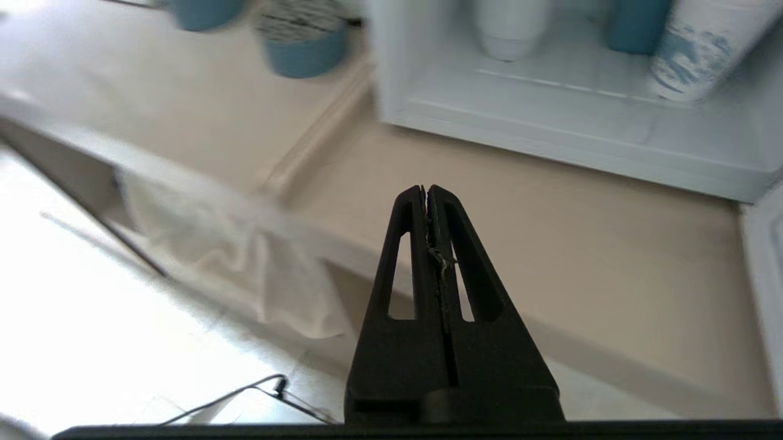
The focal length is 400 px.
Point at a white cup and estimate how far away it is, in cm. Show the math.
Pixel: (512, 20)
Edge pixels: (479, 30), (545, 30)
Size in pixels = 545 - 479 = 66 px
Physical size ≈ 6.5 cm
Distance = focal length × physical size / size in pixels = 400 × 6.5 / 66 = 39.4 cm
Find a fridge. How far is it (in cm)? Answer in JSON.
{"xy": [561, 106], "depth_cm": 37.8}
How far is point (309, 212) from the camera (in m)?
0.396
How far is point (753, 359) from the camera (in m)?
0.286
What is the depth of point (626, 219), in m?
0.359
